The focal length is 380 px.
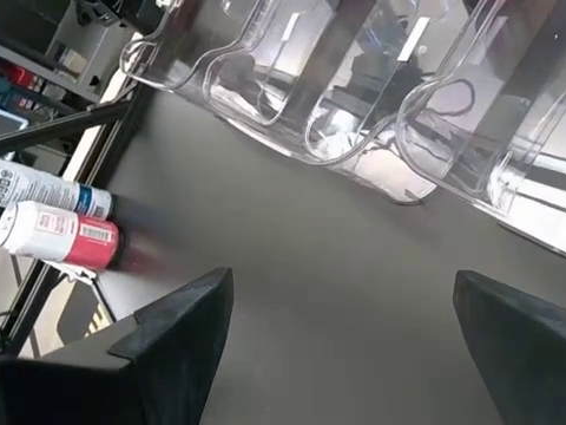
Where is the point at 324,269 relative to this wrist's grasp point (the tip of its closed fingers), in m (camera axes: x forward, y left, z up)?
(0.191, -0.015, -0.026)

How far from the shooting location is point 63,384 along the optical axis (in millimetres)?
45

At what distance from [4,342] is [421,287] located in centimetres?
68.8

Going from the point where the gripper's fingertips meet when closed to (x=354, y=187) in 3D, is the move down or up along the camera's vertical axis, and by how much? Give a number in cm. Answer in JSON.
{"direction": "up", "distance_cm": 3.9}

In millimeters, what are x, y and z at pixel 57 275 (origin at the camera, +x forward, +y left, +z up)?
(630, 358, -100)

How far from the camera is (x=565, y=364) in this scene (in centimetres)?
6.3

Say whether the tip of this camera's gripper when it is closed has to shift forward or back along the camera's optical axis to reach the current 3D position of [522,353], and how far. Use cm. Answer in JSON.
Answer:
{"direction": "back", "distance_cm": 3.4}

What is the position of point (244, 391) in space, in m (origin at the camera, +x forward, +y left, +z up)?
(0.317, 0.031, -0.148)

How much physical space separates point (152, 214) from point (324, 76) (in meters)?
0.276

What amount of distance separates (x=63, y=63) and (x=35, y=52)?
0.159 metres

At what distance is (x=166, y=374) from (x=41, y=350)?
297.9 cm

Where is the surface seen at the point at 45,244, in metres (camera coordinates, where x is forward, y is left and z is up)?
(0.464, 0.277, -0.038)

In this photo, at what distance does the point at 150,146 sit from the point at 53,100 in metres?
2.237

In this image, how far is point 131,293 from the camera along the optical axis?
471 millimetres

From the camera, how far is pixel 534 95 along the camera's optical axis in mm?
229

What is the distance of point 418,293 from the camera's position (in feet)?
0.804

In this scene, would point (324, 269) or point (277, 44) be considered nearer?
point (324, 269)

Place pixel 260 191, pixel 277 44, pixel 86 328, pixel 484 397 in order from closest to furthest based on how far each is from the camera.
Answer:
1. pixel 484 397
2. pixel 260 191
3. pixel 277 44
4. pixel 86 328

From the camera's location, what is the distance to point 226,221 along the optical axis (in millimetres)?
393

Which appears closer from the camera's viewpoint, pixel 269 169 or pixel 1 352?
pixel 269 169

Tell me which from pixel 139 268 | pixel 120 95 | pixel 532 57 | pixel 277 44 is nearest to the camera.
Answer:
pixel 532 57

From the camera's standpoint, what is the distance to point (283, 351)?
0.993 ft

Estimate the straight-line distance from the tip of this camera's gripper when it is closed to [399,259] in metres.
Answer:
0.165

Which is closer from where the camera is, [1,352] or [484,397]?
[484,397]

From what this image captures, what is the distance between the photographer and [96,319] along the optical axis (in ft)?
6.946

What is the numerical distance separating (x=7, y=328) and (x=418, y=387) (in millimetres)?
683

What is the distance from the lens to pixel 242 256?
364mm
